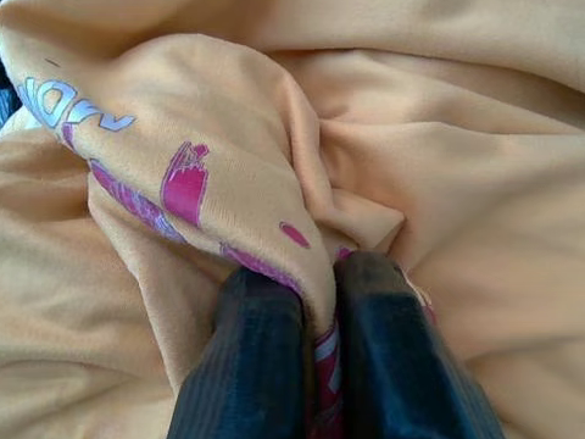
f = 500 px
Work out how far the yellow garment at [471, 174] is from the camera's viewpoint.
Roughly 0.096 meters.
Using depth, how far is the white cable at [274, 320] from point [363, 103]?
Not in frame.
